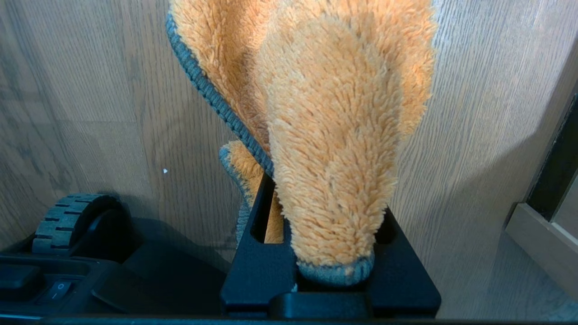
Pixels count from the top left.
Input: Say the depth of pixel column 515, row 150. Tell me briefly.
Output: The depth at pixel column 515, row 150 is 43.6 cm.
Input: How far is pixel column 415, row 200 from where the picture was taken? Use a full sentence.
Output: Relative to the camera, pixel column 415, row 200 sits at a depth of 47.6 cm.
Input: How far is pixel column 150, row 22 from me, looking through this camera? Tell me briefly.
Output: Pixel column 150, row 22 is at a depth of 37.8 cm.
Input: I want to know how far pixel column 164, row 141 is from the camera. Use a full sentence.
Output: The camera's distance to pixel column 164, row 141 comes out to 45.5 cm.
Input: Is pixel column 89, row 59 more distant from the camera than 31 cm? Write 1 for yes and 0 for no.
Output: 1
Input: distance camera pixel column 481, row 185
Use a full sentence.
Output: The photo places pixel column 481, row 185 at a depth of 46.3 cm.
